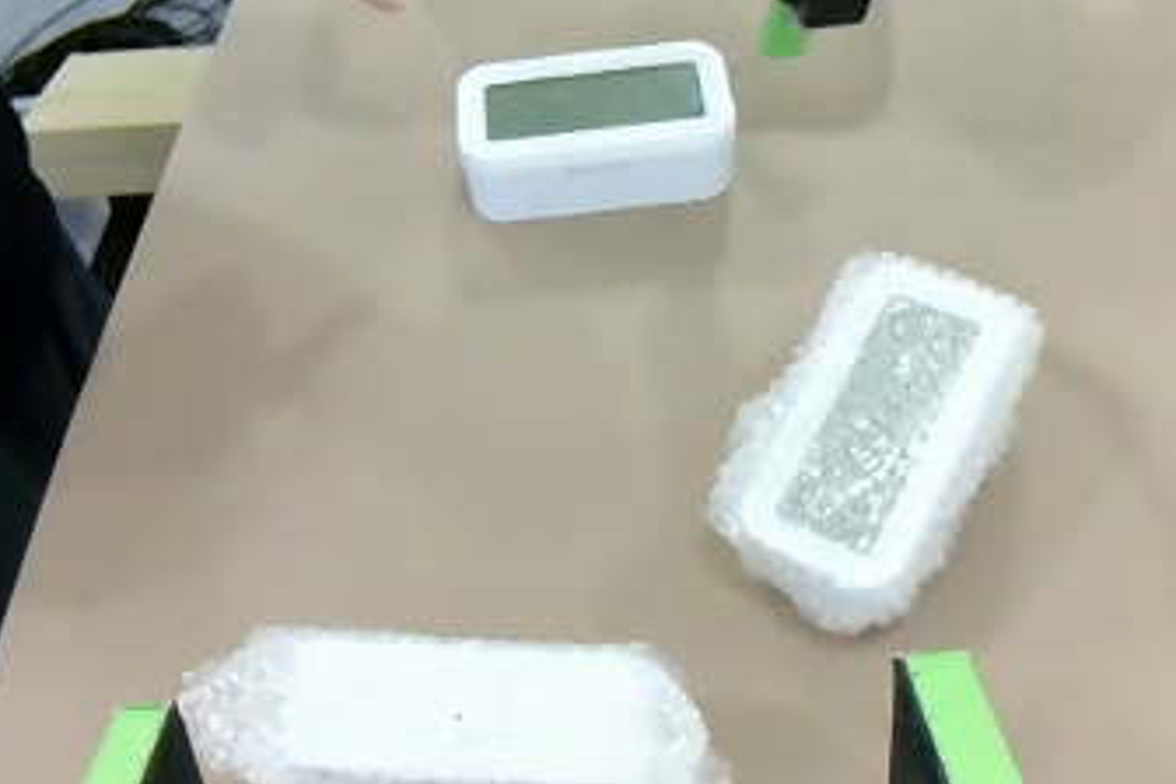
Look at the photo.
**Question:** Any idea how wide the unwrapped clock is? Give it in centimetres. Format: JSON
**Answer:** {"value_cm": 8.1}

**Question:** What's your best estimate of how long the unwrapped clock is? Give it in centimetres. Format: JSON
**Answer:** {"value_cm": 13.7}

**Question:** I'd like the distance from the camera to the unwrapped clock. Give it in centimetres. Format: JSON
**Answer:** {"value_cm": 60.9}

